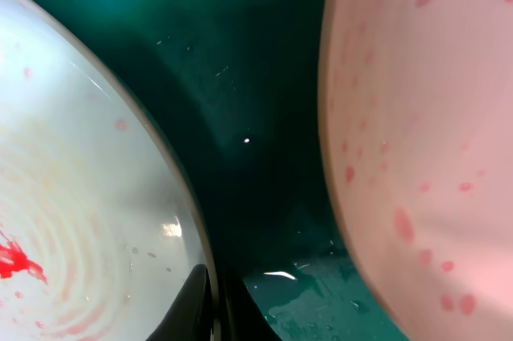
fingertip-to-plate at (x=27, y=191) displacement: left 6.1 cm / up 2.3 cm / forward 1.7 cm
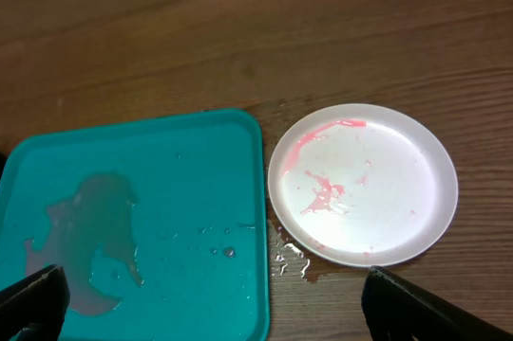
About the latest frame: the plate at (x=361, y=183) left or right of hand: right
